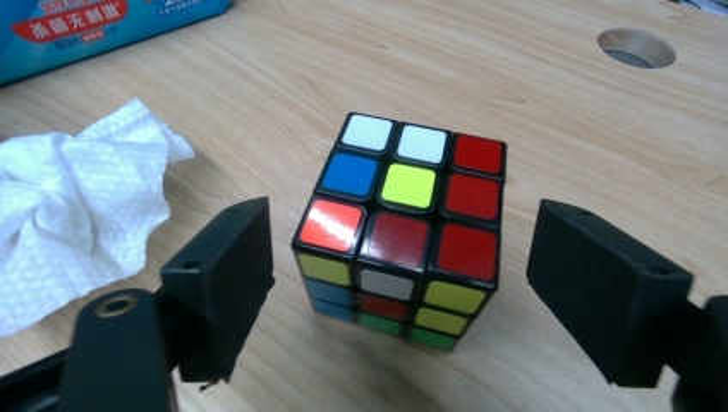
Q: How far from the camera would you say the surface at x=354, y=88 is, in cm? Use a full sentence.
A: The camera sees the surface at x=354, y=88 at a depth of 23 cm.
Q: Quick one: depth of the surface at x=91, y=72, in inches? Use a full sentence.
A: From the lens, the surface at x=91, y=72 is about 9 in away.
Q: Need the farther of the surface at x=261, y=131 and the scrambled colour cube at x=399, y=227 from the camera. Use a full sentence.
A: As for the surface at x=261, y=131 and the scrambled colour cube at x=399, y=227, the farther away is the surface at x=261, y=131.
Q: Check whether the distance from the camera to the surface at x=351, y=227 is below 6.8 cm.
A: No.
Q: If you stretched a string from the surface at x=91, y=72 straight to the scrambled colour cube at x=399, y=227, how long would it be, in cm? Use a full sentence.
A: The real-world distance between the surface at x=91, y=72 and the scrambled colour cube at x=399, y=227 is approximately 25 cm.
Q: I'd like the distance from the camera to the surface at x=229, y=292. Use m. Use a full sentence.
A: The distance between the lens and the surface at x=229, y=292 is 0.07 m.
